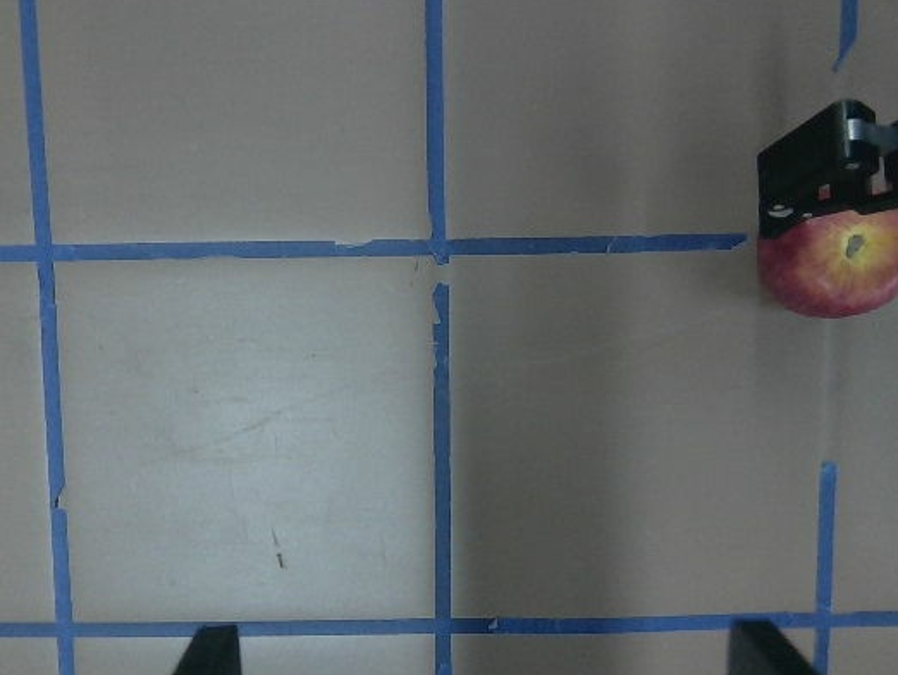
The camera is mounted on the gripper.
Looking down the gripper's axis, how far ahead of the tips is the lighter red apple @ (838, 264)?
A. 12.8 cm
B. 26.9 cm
B
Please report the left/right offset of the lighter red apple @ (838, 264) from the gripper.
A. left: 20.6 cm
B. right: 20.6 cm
B
